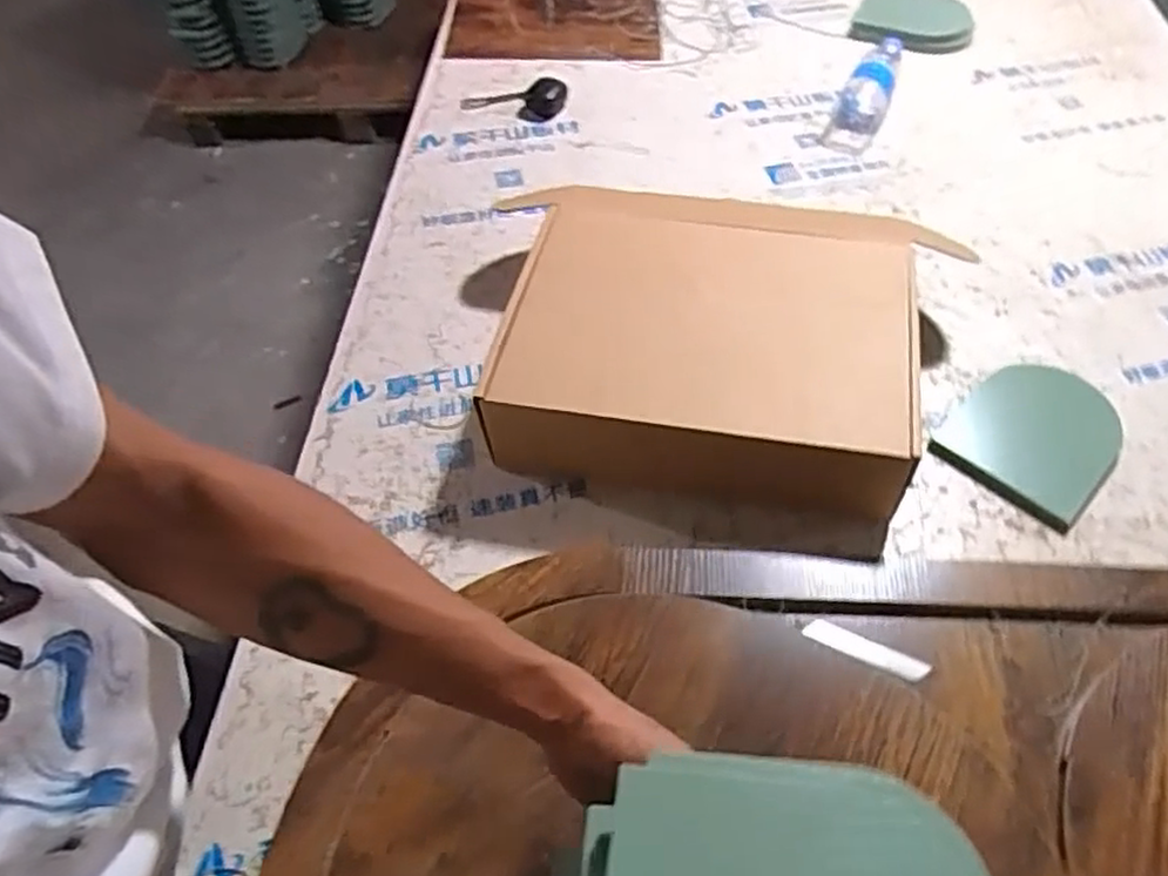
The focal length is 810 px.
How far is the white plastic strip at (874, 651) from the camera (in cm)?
67.5
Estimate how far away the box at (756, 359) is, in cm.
82.5
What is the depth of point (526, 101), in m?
1.124
